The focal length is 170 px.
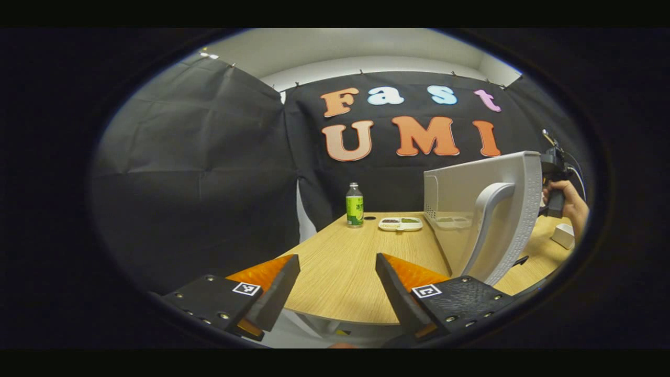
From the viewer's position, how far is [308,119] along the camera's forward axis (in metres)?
1.079

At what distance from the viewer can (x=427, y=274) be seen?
0.302 feet

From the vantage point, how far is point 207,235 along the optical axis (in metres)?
0.493

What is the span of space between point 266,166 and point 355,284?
82.7 centimetres

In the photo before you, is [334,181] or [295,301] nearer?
[295,301]

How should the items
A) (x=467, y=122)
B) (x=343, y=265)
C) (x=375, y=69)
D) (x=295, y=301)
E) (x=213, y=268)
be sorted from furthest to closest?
(x=375, y=69)
(x=467, y=122)
(x=213, y=268)
(x=343, y=265)
(x=295, y=301)

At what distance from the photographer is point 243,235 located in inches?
26.37

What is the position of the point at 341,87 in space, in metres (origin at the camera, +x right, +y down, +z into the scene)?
(0.043, -0.836, 0.978)

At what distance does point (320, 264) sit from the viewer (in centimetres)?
34.0

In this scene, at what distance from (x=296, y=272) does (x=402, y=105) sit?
1078 mm

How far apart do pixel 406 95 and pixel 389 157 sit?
19.44 inches

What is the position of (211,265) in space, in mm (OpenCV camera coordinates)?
(-509, 346, 477)

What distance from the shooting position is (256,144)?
2.656 feet

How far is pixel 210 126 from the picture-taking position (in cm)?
52.6

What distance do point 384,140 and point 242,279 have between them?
0.965 metres

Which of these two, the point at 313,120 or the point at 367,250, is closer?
the point at 367,250

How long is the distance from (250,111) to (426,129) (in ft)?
3.348

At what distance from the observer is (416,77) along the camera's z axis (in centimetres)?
78.2

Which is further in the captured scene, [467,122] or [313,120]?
[313,120]

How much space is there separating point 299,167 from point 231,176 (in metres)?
0.512

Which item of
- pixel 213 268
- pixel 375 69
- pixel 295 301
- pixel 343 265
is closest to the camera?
pixel 295 301

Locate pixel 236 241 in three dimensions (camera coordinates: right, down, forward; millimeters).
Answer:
(-446, 257, 626)

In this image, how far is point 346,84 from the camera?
967mm
